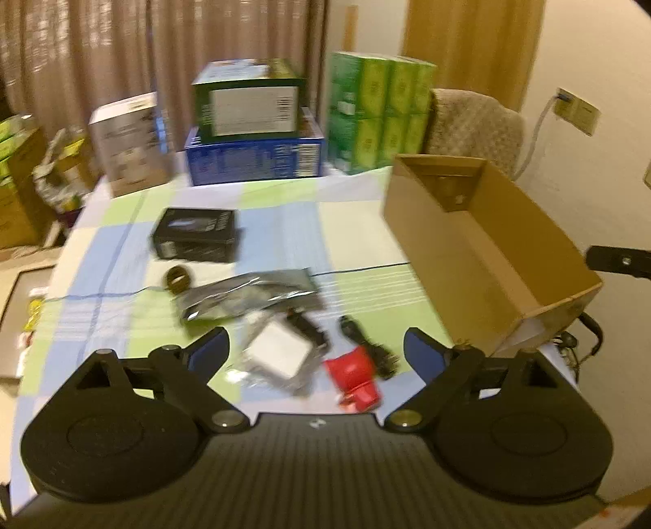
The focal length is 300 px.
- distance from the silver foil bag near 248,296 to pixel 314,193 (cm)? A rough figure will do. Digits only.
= 30
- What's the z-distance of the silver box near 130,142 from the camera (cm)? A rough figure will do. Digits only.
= 48
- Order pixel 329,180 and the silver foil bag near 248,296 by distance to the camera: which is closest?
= silver foil bag near 248,296
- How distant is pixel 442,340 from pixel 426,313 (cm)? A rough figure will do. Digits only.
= 5
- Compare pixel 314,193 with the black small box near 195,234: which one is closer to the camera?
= black small box near 195,234
